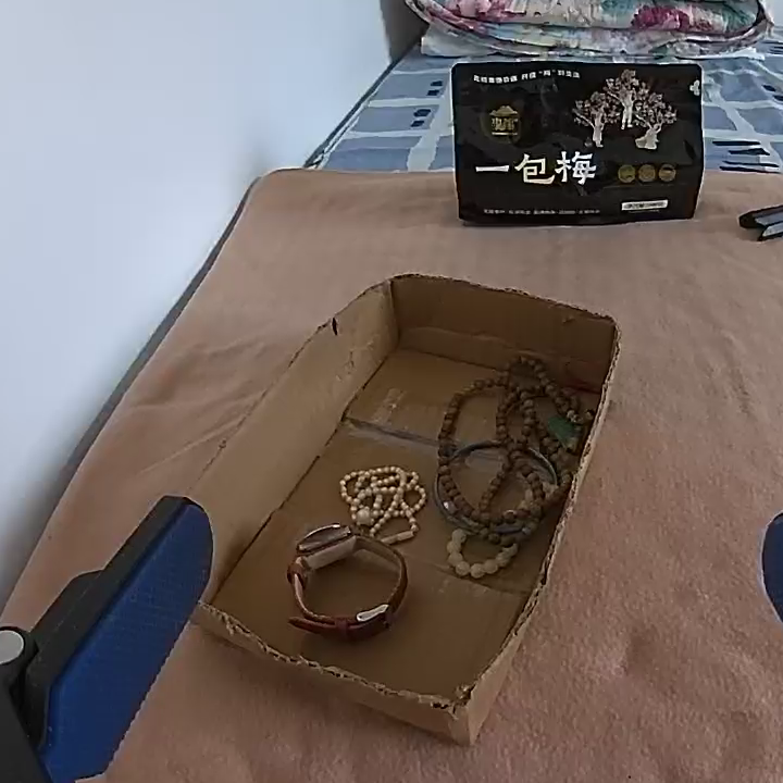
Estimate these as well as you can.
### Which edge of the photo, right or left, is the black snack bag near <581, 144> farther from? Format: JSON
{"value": "left"}

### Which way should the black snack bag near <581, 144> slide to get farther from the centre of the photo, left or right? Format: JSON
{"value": "right"}

